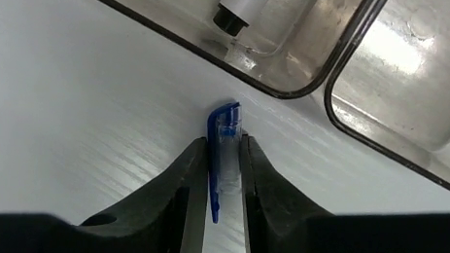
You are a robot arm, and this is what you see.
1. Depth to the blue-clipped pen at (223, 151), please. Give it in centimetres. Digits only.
14.9
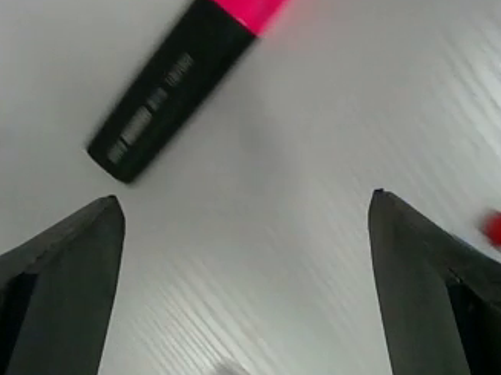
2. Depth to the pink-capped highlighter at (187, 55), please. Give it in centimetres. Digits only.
21.1
